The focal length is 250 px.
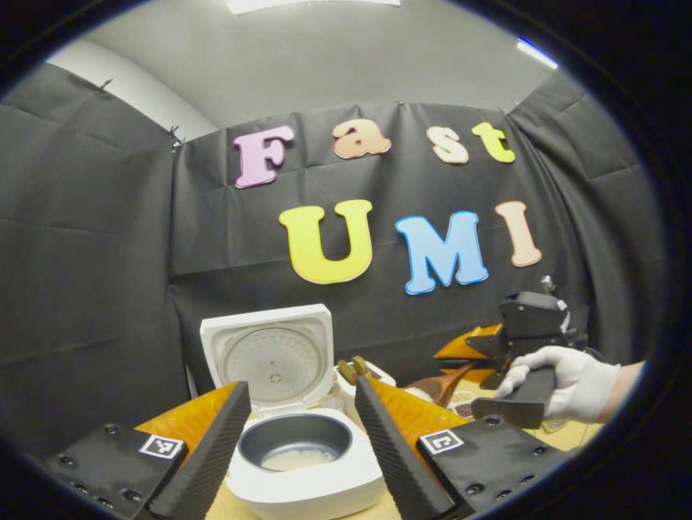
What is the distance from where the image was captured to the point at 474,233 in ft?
3.002

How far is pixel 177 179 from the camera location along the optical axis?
36.50 inches

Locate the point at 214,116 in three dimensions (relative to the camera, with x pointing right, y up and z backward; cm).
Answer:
(-137.5, 190.3, -205.3)

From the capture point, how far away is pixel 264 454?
0.352m

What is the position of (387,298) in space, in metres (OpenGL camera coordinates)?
(0.157, -0.159, -0.893)

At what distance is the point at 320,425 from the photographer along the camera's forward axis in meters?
0.423

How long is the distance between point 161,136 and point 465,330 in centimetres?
173.4

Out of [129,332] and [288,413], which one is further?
[129,332]

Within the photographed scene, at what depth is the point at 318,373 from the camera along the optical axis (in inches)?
18.90

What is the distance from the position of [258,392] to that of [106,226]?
79.9cm

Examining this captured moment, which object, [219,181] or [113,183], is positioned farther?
[219,181]

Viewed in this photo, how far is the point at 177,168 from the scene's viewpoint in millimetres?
936

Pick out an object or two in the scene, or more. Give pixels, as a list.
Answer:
- open white rice cooker [298,460]

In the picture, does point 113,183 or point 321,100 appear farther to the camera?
point 321,100

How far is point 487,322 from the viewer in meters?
0.870

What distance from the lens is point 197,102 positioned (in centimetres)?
174.4

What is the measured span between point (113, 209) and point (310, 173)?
2.651 ft

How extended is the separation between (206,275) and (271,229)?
34.3 centimetres
